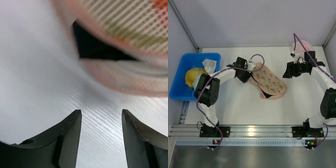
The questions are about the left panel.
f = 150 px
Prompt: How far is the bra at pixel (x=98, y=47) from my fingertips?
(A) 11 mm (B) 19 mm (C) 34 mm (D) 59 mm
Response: D

